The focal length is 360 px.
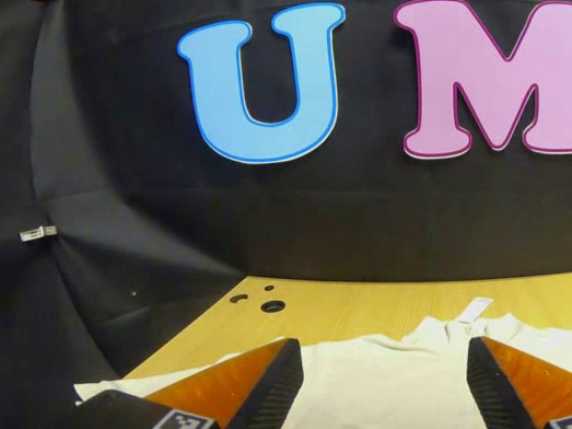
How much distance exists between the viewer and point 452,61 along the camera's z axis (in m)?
0.47

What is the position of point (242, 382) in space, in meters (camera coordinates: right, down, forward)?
(-0.022, 0.075, 0.125)

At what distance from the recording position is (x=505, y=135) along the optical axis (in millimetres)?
485

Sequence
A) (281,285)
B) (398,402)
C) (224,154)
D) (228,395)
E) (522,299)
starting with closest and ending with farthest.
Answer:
1. (228,395)
2. (398,402)
3. (522,299)
4. (224,154)
5. (281,285)

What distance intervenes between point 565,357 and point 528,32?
22.97 inches

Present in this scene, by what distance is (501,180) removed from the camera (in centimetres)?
52.9

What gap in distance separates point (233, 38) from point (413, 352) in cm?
69.8

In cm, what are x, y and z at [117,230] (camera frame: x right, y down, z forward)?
(-45.8, 5.5, 86.6)

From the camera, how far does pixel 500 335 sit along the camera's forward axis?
448mm

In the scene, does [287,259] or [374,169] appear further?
[287,259]

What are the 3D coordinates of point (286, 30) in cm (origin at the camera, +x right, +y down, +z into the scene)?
(-2.0, -36.7, 54.8)

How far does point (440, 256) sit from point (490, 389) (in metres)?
0.60

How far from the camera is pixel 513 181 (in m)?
0.52

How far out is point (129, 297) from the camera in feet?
2.86

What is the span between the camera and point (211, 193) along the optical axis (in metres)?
0.77

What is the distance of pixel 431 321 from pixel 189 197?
58.9cm

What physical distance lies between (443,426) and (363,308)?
36.0 cm

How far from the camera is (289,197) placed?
2.314ft

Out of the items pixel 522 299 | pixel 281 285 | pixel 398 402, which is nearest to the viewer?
pixel 398 402

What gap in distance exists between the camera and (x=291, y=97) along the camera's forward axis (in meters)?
0.60

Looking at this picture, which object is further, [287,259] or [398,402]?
[287,259]

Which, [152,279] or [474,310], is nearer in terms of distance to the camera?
[474,310]

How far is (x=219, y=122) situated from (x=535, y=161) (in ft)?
1.98
